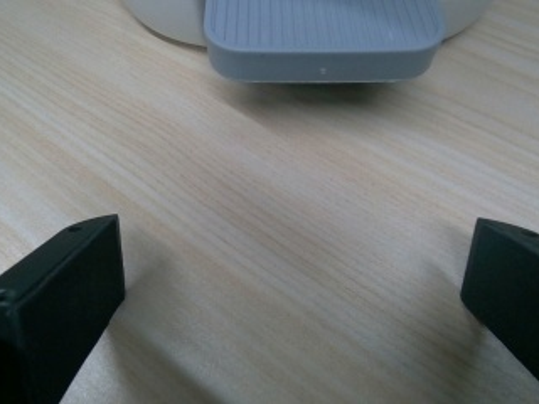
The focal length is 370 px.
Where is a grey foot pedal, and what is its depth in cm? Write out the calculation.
Position in the image: (282, 41)
Opposite edges: (208, 41), (440, 41)
Size in pixels = 440 − 208 = 232 px
Real size ≈ 6.2 cm
Distance from the camera = focal length × real size ÷ size in pixels = 370 × 6.2 ÷ 232 = 9.9 cm
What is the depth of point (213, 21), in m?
0.102
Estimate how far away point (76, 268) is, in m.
0.064
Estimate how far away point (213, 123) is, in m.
0.125
